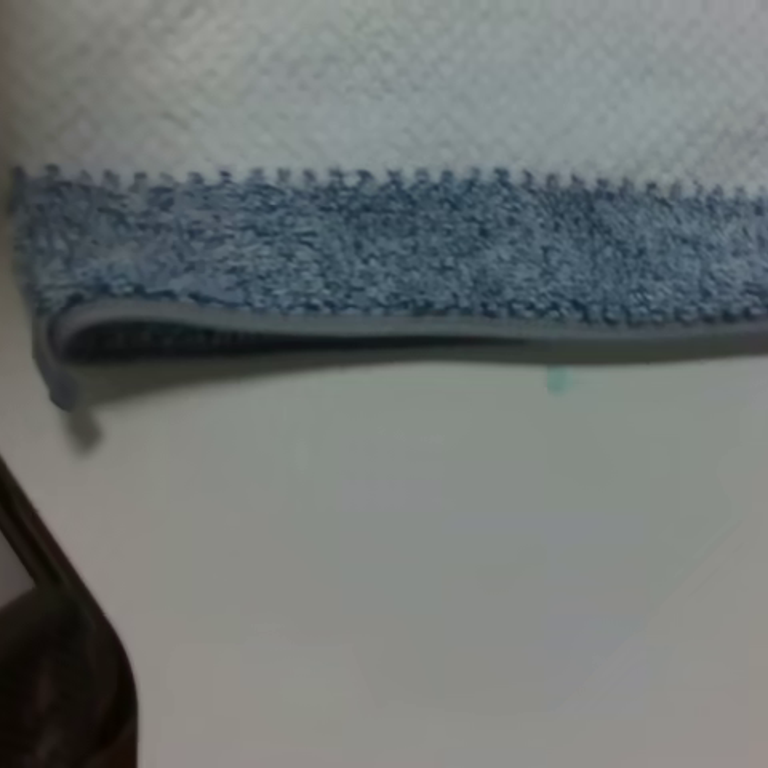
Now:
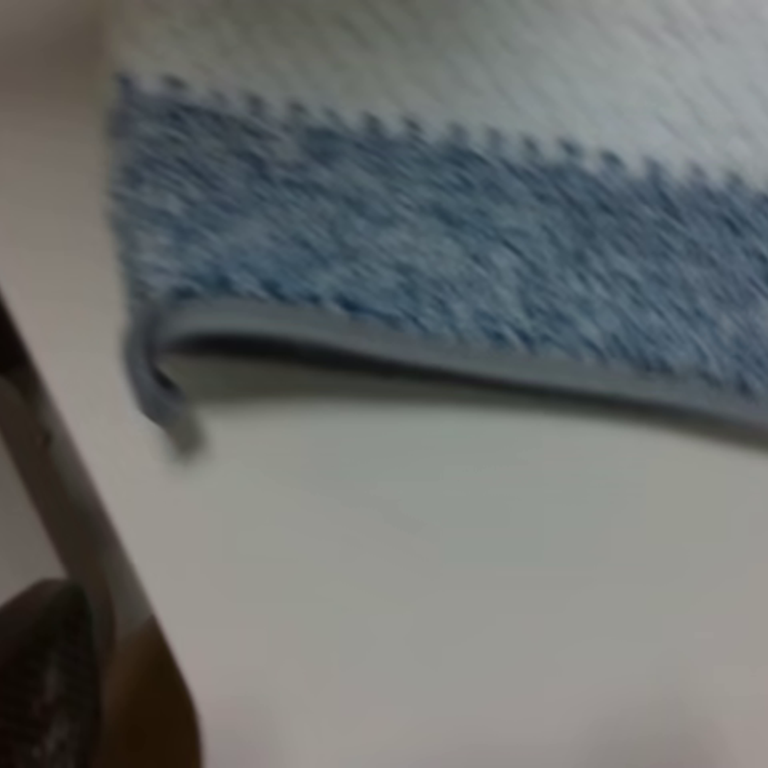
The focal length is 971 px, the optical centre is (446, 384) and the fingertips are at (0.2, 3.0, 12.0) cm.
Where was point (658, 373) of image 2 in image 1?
[427, 313]
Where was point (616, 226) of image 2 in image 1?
[378, 219]
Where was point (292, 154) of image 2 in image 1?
[140, 206]
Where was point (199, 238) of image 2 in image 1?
[83, 263]
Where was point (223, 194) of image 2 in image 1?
[95, 236]
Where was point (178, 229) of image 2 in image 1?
[66, 259]
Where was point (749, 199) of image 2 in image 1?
[459, 185]
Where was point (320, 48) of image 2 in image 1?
[152, 134]
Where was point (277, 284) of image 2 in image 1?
[143, 286]
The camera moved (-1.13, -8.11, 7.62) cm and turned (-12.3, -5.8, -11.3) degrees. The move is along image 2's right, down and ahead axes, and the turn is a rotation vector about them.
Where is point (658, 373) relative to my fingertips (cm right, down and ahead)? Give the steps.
Same point in image 1: (427, 313)
Lens distortion: small
Corrected for the turn = (427, 313) rotated by (12.3, 5.8, 11.3) degrees = (563, 105)
Disparity in y = 105 - 373 = -268 px
Pixels from centre = 105 - 384 = -279 px
Depth = (focal length * move down - pixels from centre * move ahead) / disparity = (971 * (-8.11) - (-279) * 7.62) / (-268) = (-7874.81 - (-2125.98)) / (-268) = -5748.83 / (-268) = 21.5 cm
Right of the camera = (x - centre x) * depth / focal length = (658 - 446) * 21.5 / 971 = 4.7 cm
Down from the camera = (y - centre y) * depth / focal length = (373 - 384) * 21.5 / 971 = -0.2 cm
From the fingertips = (right, down, depth) - fingertips = (4.7, -0.2, 21.5) - (0.2, 3.0, 12.0) = (4.5, -3.2, 9.5) cm
If I closed now, would that point be between the fingertips? no
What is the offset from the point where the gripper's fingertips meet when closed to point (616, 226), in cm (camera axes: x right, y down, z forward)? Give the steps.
Same point in image 1: (378, 219)
Lens distortion: small
Corrected for the turn = (378, 219) rotated by (12.3, 5.8, 11.3) degrees = (532, -7)
Disparity in y = -7 - 226 = -233 px
Pixels from centre = -7 - 384 = -391 px
Depth = (focal length * move down - pixels from centre * move ahead) / disparity = (971 * (-8.11) - (-391) * 7.62) / (-233) = (-7874.81 - (-2979.42)) / (-233) = -4895.39 / (-233) = 21.0 cm
Right of the camera = (x - centre x) * depth / focal length = (616 - 446) * 21.0 / 971 = 3.7 cm
Down from the camera = (y - centre y) * depth / focal length = (226 - 384) * 21.0 / 971 = -3.4 cm
From the fingertips = (right, down, depth) - fingertips = (3.7, -3.4, 21.0) - (0.2, 3.0, 12.0) = (3.5, -6.4, 9.0) cm
If I closed now, would that point be between the fingertips? no
